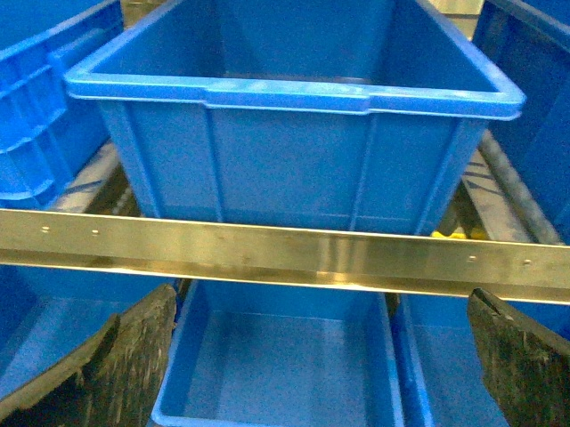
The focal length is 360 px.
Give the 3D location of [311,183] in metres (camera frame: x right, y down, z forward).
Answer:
(0.024, -0.032, 0.323)

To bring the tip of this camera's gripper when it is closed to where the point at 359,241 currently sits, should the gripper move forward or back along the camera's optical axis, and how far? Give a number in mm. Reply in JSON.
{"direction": "forward", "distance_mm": 203}

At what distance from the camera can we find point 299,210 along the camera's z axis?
0.344m

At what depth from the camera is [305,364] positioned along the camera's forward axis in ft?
2.641

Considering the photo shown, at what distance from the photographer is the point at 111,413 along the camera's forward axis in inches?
2.63

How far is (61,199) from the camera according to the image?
38.8cm

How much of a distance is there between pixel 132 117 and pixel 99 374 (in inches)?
10.43

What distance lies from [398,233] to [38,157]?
0.378 meters

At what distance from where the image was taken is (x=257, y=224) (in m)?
0.361

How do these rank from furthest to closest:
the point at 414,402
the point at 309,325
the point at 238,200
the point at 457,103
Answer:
the point at 309,325 > the point at 414,402 > the point at 238,200 > the point at 457,103

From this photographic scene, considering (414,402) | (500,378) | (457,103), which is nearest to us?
(500,378)

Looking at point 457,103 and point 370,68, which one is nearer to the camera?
point 457,103

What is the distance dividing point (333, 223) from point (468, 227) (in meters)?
0.163

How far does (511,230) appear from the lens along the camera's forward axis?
0.377 metres

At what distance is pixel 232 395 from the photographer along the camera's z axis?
0.740m

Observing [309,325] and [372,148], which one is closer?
[372,148]

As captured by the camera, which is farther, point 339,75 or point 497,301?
point 339,75

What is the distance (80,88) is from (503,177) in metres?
0.473

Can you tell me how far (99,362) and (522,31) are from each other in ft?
2.011

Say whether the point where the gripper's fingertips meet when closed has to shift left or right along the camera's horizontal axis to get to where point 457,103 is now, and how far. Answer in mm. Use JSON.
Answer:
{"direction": "right", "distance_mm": 113}

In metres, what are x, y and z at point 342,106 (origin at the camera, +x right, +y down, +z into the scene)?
(0.041, -0.081, 0.255)

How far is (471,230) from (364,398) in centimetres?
50.6

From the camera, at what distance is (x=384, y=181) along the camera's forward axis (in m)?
0.309

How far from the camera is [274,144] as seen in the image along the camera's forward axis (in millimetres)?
296

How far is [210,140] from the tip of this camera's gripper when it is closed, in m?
0.225

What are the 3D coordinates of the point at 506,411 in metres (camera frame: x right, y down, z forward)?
(0.053, 0.047, 0.085)

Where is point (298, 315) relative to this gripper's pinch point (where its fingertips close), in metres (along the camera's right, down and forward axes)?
(0.026, 0.216, 0.772)
